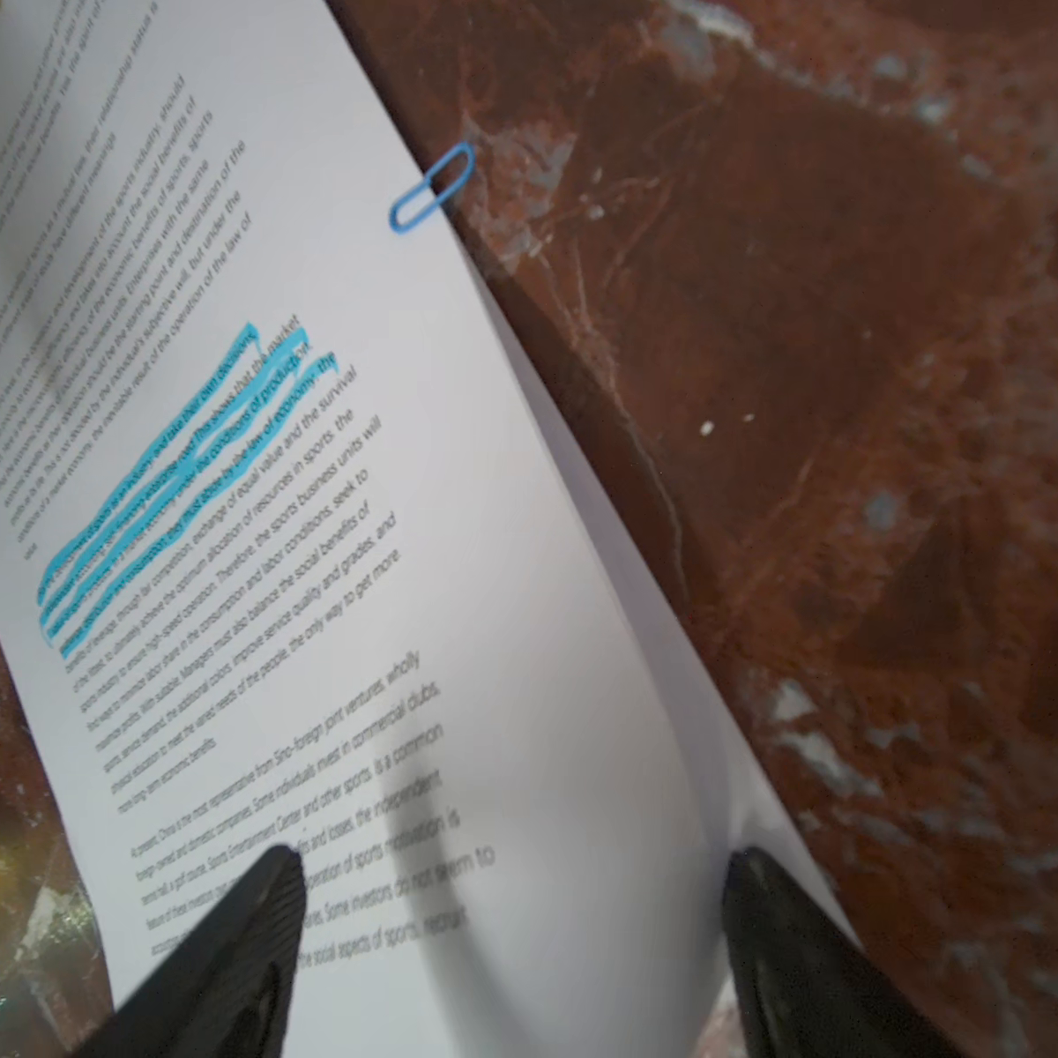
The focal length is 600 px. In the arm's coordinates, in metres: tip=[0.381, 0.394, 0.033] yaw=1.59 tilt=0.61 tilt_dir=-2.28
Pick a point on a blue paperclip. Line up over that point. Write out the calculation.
Blue paperclip: at (462, 148)
Spot straight below the gripper: (563, 814)
Offset right in the image ≈ -0.021 m
Offset up in the image ≈ 0.117 m
Image right, in the arm's axes = (cos(yaw), sin(yaw)) = (cos(1.59), sin(1.59)) = (-0.019, 1.000)
Image up, in the arm's axes = (-sin(yaw), cos(yaw)) = (-1.000, -0.019)
Move = offset right × image right + offset up × image up = -0.021 × (-0.019, 1.000) + 0.117 × (-1.000, -0.019) = (-0.117, -0.023) m
New position = tip + move = (0.381, 0.394) + (-0.117, -0.023) = (0.264, 0.371) m
Distance to move = √((-0.117)² + (-0.023)²) = 0.119 m
Lined up to begin with (within 0.02 m)? 0.119 ≥ 0.02, so no
